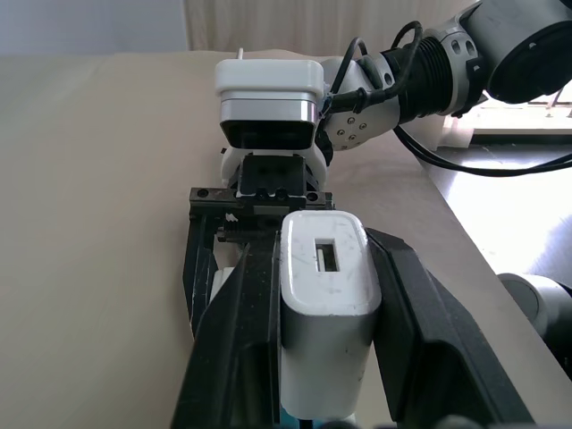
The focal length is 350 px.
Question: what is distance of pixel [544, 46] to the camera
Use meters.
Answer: Approximately 0.231 meters.

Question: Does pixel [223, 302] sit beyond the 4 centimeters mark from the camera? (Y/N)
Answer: Y

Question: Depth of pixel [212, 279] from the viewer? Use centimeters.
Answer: About 17.5 centimeters from the camera.

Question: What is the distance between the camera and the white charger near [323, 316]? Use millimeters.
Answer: About 71 millimeters from the camera.

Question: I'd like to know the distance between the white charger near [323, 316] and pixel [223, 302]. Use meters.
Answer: I get 0.020 meters.

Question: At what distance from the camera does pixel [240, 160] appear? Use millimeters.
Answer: Around 199 millimeters.

